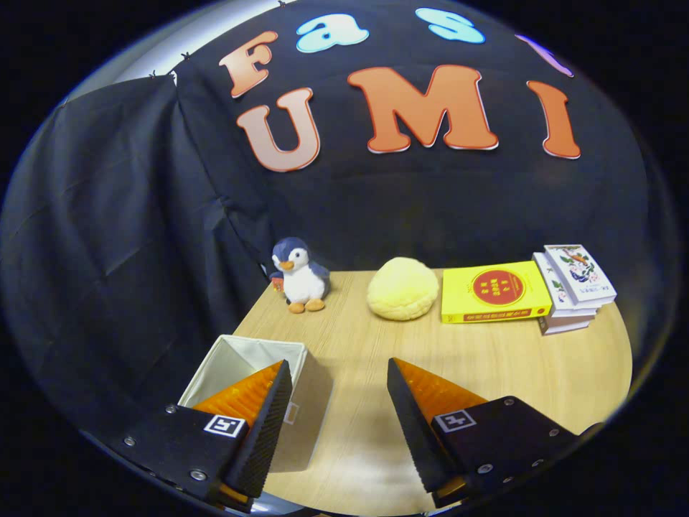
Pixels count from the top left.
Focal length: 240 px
> How far do you reckon the wooden table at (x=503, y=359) is from the round yellow cushion at (x=403, y=289)?
I'd say 286 millimeters.
> Before I do anything, I need to know how wide the plush penguin is.
Probably around 124 millimeters.
> What's the depth of the wooden table in this frame?
Somewhere near 357 millimeters.
> Please tell me the depth of the box as seen from the camera.
It's 428 millimeters away.
